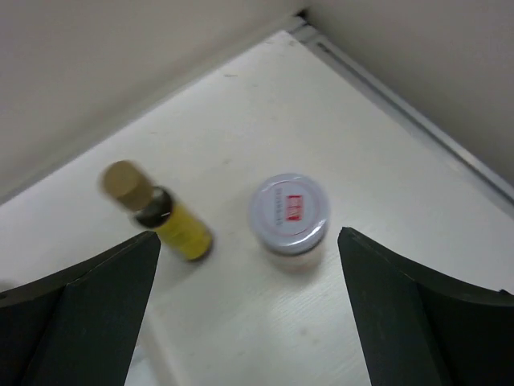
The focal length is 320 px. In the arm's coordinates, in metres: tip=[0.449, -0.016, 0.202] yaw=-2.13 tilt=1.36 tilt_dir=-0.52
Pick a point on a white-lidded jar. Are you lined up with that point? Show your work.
White-lidded jar: at (290, 204)
Where the gripper would land if lowered straight down: (290, 299)
Gap right in the picture ≈ 0.014 m
Gap up in the picture ≈ 0.053 m
Picture right, in the arm's axes = (cos(yaw), sin(yaw)) = (cos(-2.13), sin(-2.13)) = (-0.531, -0.848)
Picture up, in the arm's axes = (-sin(yaw), cos(yaw)) = (0.848, -0.531)
Move = gap right * picture right + gap up * picture up = 0.014 * (-0.531, -0.848) + 0.053 * (0.848, -0.531) = (0.038, -0.040) m
Goal = tip + move = (0.449, -0.016) + (0.038, -0.040) = (0.487, -0.056) m
Distance to move = sqrt(0.038^2 + (-0.040)^2) = 0.055 m
Lined up (within 0.02 m)? 0.055 >= 0.02, so no
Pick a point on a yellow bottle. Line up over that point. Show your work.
Yellow bottle: at (154, 207)
Where the gripper would land if lowered straight down: (290, 299)
Gap right in the picture ≈ -0.084 m
Gap up in the picture ≈ 0.049 m
Picture right, in the arm's axes = (cos(yaw), sin(yaw)) = (cos(-2.13), sin(-2.13)) = (-0.531, -0.848)
Picture up, in the arm's axes = (-sin(yaw), cos(yaw)) = (0.848, -0.531)
Move = gap right * picture right + gap up * picture up = -0.084 * (-0.531, -0.848) + 0.049 * (0.848, -0.531) = (0.086, 0.045) m
Goal = tip + move = (0.449, -0.016) + (0.086, 0.045) = (0.535, 0.029) m
Distance to move = sqrt(0.086^2 + 0.045^2) = 0.097 m
Lined up before moving (within 0.02 m)? 0.097 >= 0.02, so no
